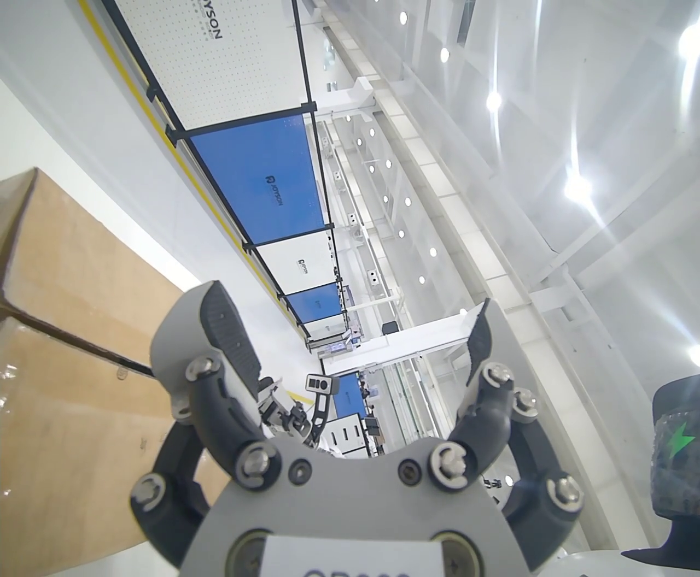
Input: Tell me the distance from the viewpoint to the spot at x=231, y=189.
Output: 254.0 cm
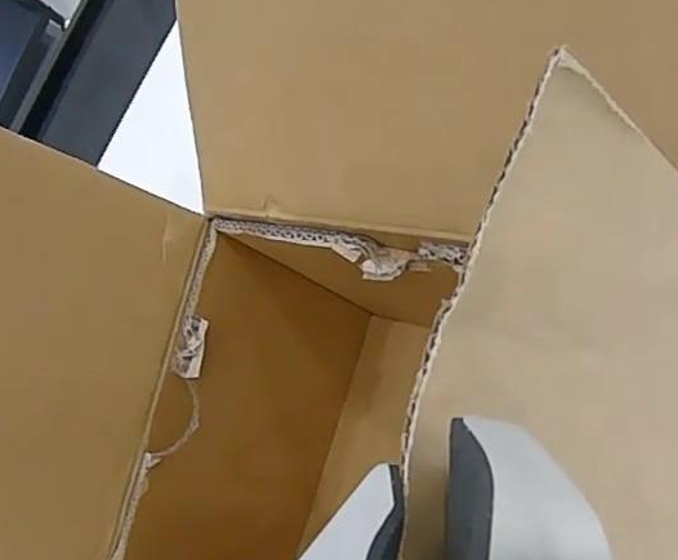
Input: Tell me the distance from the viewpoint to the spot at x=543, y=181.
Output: 11.8 cm
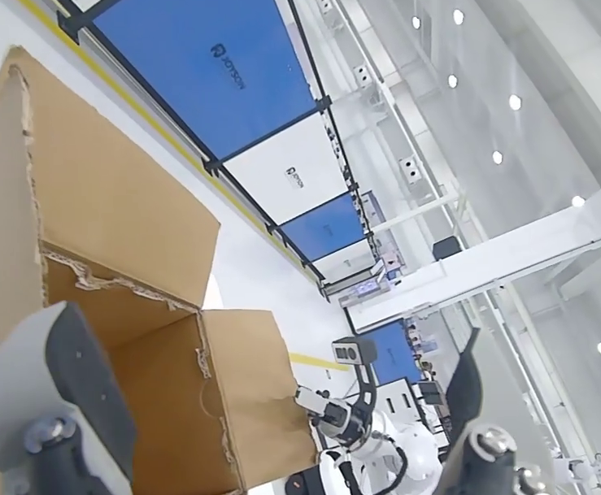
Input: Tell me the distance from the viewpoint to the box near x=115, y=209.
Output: 37.3 cm
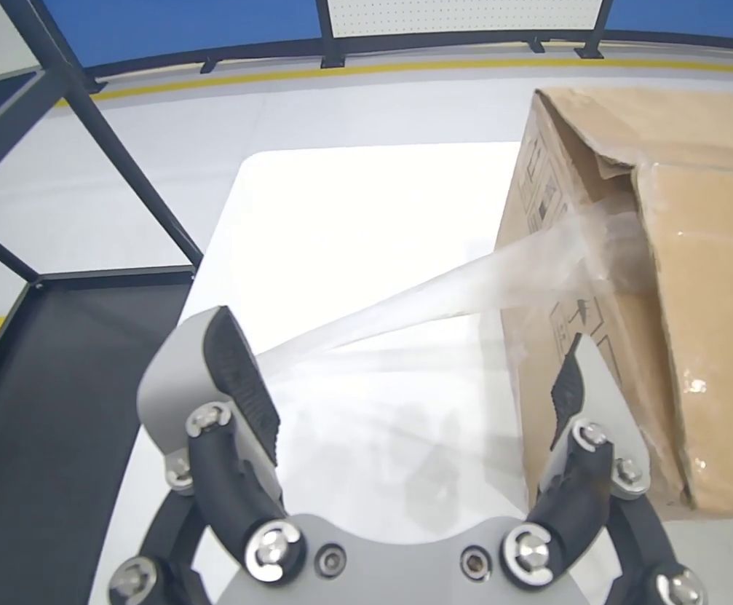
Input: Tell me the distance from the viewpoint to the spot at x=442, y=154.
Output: 45.6 cm
